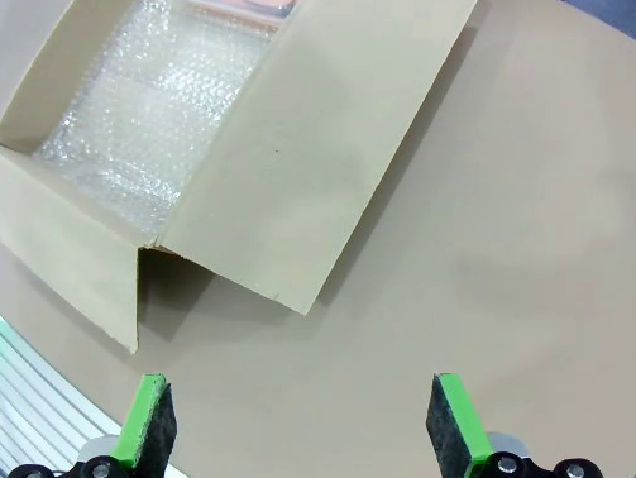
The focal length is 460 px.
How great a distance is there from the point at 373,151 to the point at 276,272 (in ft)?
0.397

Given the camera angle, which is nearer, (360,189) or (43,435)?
(360,189)

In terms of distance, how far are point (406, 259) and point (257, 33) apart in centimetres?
27.1

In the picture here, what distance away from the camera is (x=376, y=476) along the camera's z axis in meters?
0.354

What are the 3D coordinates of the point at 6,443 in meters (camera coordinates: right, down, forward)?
(-0.540, 0.337, 0.603)

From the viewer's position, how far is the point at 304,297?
35.4cm

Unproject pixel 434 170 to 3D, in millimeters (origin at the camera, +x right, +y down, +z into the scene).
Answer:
(100, -60, 384)

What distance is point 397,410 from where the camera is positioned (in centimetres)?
36.0

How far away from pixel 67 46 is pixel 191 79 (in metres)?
0.148

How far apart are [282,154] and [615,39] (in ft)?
1.177

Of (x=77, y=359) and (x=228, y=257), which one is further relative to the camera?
(x=77, y=359)

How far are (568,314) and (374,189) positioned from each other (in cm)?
19.4

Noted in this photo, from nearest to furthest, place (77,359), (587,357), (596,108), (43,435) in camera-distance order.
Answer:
(587,357) → (596,108) → (77,359) → (43,435)

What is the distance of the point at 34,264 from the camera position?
16.07 inches

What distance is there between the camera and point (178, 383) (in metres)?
0.402

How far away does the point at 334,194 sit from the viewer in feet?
1.151

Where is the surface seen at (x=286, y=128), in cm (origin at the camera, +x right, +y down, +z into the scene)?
(-2.4, -8.2, 33.4)

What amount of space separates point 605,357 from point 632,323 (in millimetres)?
40

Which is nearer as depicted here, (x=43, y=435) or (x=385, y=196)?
(x=385, y=196)

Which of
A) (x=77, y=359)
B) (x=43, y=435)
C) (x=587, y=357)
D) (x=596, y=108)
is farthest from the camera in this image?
(x=43, y=435)

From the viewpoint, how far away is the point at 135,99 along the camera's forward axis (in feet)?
1.491

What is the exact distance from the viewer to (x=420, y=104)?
0.362m

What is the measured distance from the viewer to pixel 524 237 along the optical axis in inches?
14.19
